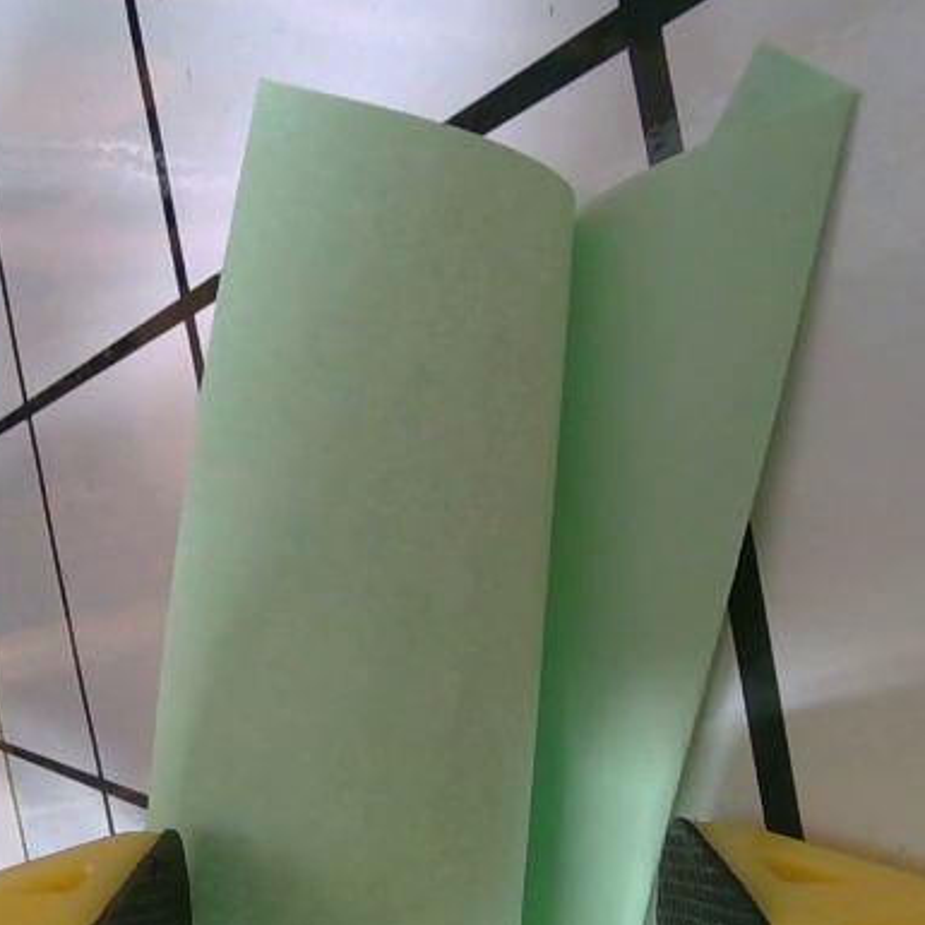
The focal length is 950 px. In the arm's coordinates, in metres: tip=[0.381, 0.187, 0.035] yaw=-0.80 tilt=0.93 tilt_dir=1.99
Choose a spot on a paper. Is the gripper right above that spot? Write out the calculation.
Paper: at (361, 630)
Where the gripper would land: (426, 877)
Gap right in the image ≈ -0.003 m
Gap up in the image ≈ 0.026 m
Image right, in the arm's axes = (cos(yaw), sin(yaw)) = (cos(-0.80), sin(-0.80)) = (0.697, -0.717)
Image up, in the arm's axes = (-sin(yaw), cos(yaw)) = (0.717, 0.697)
Move = gap right × image right + gap up × image up = -0.003 × (0.697, -0.717) + 0.026 × (0.717, 0.697) = (0.017, 0.020) m
Goal = tip + move = (0.381, 0.187) + (0.017, 0.020) = (0.398, 0.207) m
Distance to move = √(0.017² + 0.020²) = 0.026 m
Lined up (within 0.02 m)? 0.026 ≥ 0.02, so no
